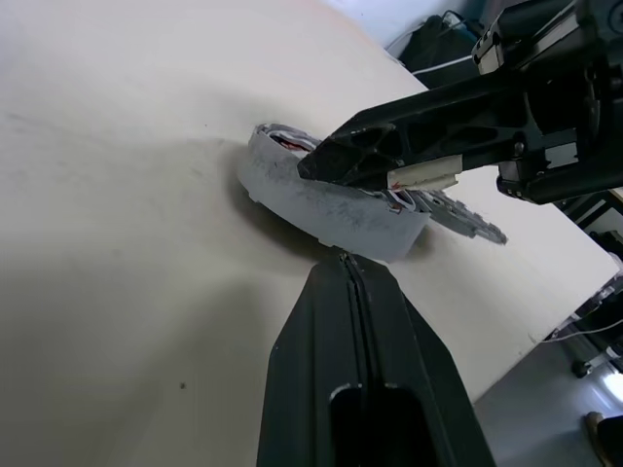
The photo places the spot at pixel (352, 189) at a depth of 0.148 m.
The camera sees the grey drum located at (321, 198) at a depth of 0.149 m.
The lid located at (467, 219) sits 0.211 m from the camera.
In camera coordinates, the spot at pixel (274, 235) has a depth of 0.166 m.
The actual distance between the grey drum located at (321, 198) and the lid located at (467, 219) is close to 0.103 m.
